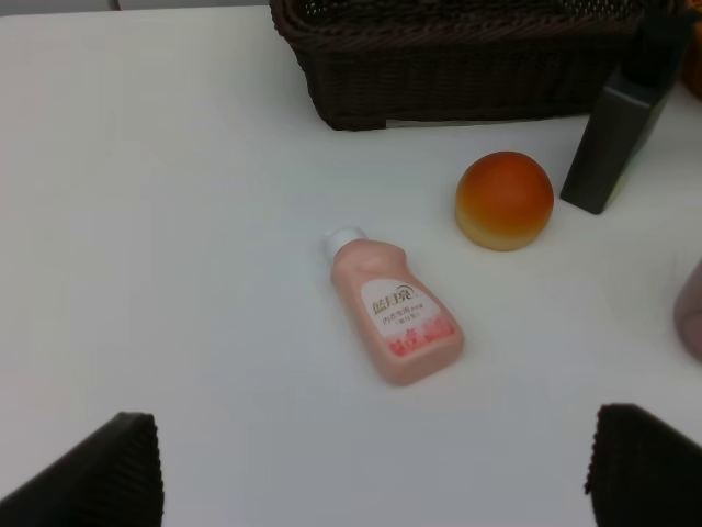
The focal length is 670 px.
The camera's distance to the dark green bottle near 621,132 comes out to 431 mm.
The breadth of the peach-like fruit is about 66 mm.
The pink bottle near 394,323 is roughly 50 mm across.
